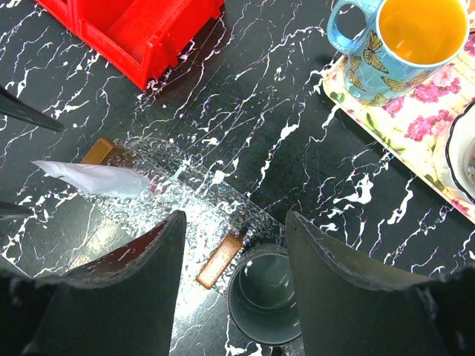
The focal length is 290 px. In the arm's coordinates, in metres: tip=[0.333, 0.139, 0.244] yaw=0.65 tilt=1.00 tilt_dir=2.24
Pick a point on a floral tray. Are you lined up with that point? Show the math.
Floral tray: pixel (408, 126)
Where the gripper would land, going straight down: (244, 219)
Gap right in the image ~ 0.214 m
Gap up in the image ~ 0.118 m
Image right, in the arm's axes = (cos(yaw), sin(yaw)) = (cos(0.65), sin(0.65)) = (0.796, 0.605)
Image up, in the arm's axes = (-sin(yaw), cos(yaw)) = (-0.605, 0.796)
Move = gap right * image right + gap up * image up = 0.214 * (0.796, 0.605) + 0.118 * (-0.605, 0.796) = (0.099, 0.223) m
Target = tip + move = (0.333, 0.139) + (0.099, 0.223) = (0.432, 0.362) m
Distance to move = sqrt(0.099**2 + 0.223**2) = 0.244 m
Lined up (within 0.02 m)? 0.244 >= 0.02, so no
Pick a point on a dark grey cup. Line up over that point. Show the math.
Dark grey cup: pixel (261, 294)
Where the gripper would land, going straight down: (244, 219)
Gap right in the image ~ 0.019 m
Gap up in the image ~ -0.092 m
Image right, in the arm's axes = (cos(yaw), sin(yaw)) = (cos(0.65), sin(0.65)) = (0.796, 0.605)
Image up, in the arm's axes = (-sin(yaw), cos(yaw)) = (-0.605, 0.796)
Move = gap right * image right + gap up * image up = 0.019 * (0.796, 0.605) + (-0.092) * (-0.605, 0.796) = (0.071, -0.062) m
Target = tip + move = (0.333, 0.139) + (0.071, -0.062) = (0.404, 0.077) m
Distance to move = sqrt(0.071**2 + (-0.062)**2) = 0.094 m
Lined up before the move (within 0.02 m)? 0.094 >= 0.02, so no
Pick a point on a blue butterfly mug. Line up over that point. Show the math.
Blue butterfly mug: pixel (380, 76)
Where the gripper would land, going straight down: (244, 219)
Gap right in the image ~ 0.145 m
Gap up in the image ~ 0.149 m
Image right, in the arm's axes = (cos(yaw), sin(yaw)) = (cos(0.65), sin(0.65)) = (0.796, 0.605)
Image up, in the arm's axes = (-sin(yaw), cos(yaw)) = (-0.605, 0.796)
Move = gap right * image right + gap up * image up = 0.145 * (0.796, 0.605) + 0.149 * (-0.605, 0.796) = (0.025, 0.206) m
Target = tip + move = (0.333, 0.139) + (0.025, 0.206) = (0.358, 0.345) m
Distance to move = sqrt(0.025**2 + 0.206**2) = 0.208 m
Lined up before the move (within 0.02 m)? 0.208 >= 0.02, so no
